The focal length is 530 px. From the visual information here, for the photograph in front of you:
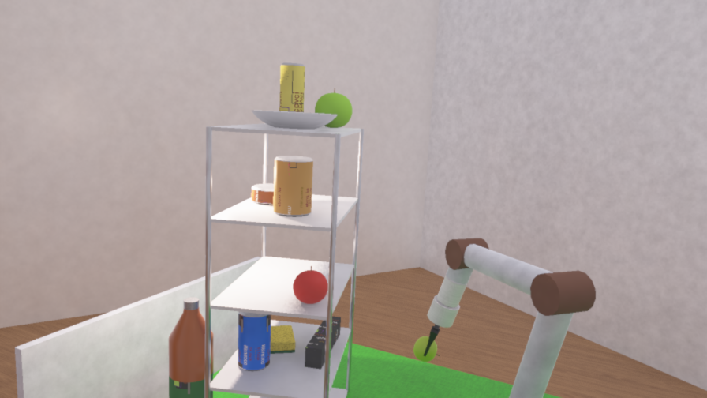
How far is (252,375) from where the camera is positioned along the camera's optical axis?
1.062 metres

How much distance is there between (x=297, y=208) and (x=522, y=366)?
0.524 meters

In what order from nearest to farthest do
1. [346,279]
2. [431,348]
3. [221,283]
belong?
[346,279] → [431,348] → [221,283]

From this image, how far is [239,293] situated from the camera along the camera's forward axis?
1.052m

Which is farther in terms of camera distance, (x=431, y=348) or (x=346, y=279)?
(x=431, y=348)

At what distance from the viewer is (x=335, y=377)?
1.412 meters

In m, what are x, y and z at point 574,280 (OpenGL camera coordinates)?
(0.385, -0.143, -0.925)

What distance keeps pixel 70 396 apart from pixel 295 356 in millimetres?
495

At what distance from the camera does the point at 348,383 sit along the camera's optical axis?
1.336 meters

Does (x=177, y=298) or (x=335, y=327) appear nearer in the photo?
(x=335, y=327)

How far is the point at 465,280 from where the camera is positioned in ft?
4.285

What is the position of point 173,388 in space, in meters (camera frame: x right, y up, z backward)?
(-0.362, -0.379, -1.063)

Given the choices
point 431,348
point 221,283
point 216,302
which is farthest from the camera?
point 221,283

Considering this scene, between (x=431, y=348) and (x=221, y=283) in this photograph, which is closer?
(x=431, y=348)

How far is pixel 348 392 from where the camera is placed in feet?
4.398

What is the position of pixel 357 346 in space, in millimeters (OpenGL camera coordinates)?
(11, -447, -1608)

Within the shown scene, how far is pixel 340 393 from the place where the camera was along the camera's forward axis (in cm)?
132.2

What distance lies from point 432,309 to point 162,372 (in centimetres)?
72.5

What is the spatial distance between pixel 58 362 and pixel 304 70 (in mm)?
806

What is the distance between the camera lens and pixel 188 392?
105.7 centimetres

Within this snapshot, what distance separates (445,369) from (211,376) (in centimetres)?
68.7

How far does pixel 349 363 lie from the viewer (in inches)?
52.26

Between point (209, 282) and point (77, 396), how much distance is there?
48.5 centimetres
